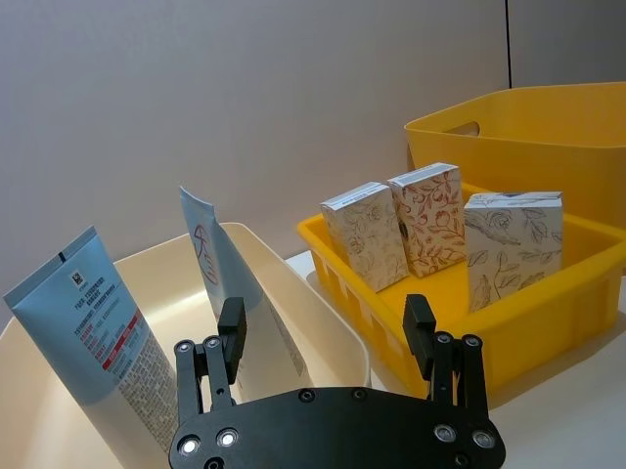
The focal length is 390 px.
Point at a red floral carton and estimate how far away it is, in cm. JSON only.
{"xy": [429, 220], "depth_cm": 37.0}
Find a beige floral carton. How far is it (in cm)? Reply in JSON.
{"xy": [365, 235], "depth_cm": 36.3}
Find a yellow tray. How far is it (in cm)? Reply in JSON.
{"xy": [550, 311], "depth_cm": 23.6}
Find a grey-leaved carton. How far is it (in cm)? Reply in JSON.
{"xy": [511, 245], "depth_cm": 27.4}
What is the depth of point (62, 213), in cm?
40.8
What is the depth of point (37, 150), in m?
0.38
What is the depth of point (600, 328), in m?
0.27
